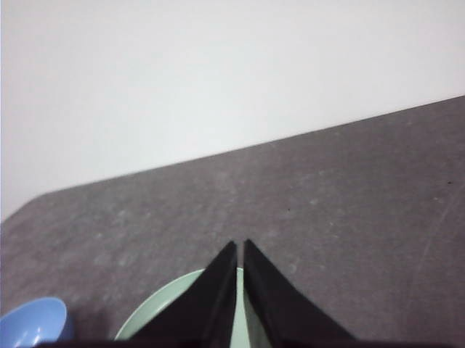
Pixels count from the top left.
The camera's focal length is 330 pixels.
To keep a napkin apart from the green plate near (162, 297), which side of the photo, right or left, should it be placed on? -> Right
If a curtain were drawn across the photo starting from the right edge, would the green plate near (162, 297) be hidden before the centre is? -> No
